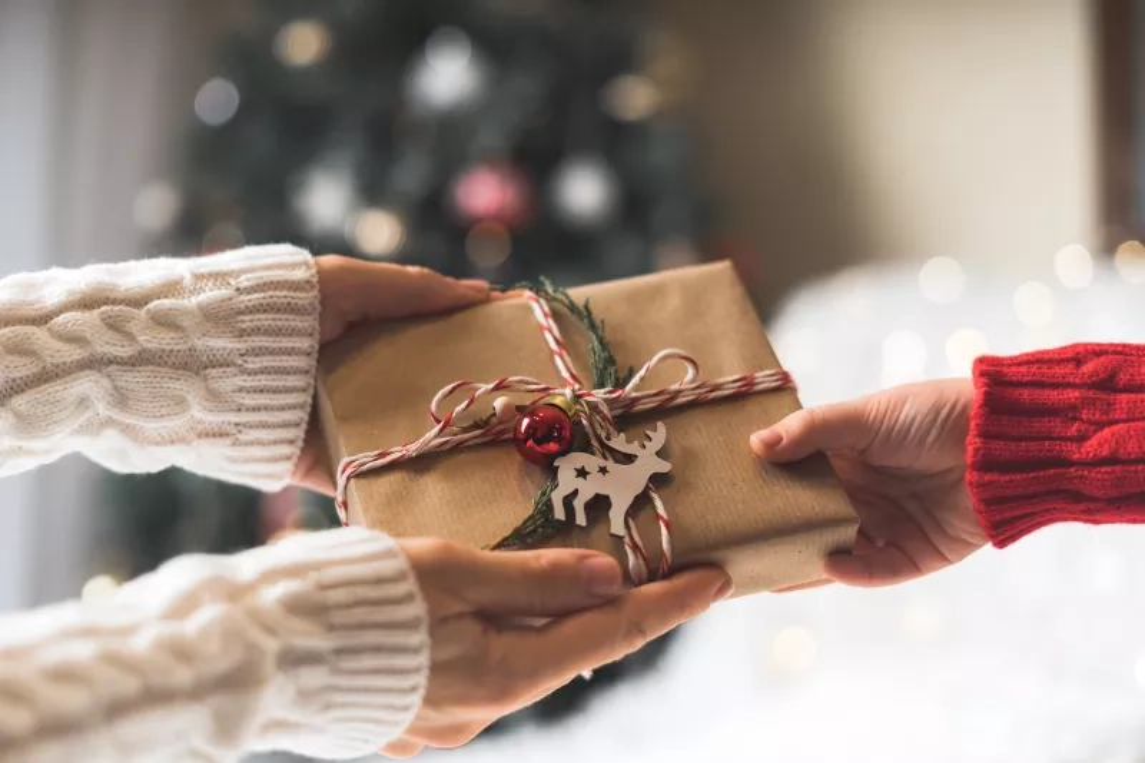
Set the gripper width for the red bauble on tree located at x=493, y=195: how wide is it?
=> 2.4 inches.
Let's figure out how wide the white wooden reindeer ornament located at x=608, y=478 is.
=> 2.1 inches.
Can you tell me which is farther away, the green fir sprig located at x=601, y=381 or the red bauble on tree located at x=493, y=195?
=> The red bauble on tree.
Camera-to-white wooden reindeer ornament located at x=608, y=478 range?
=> 28.4 inches.
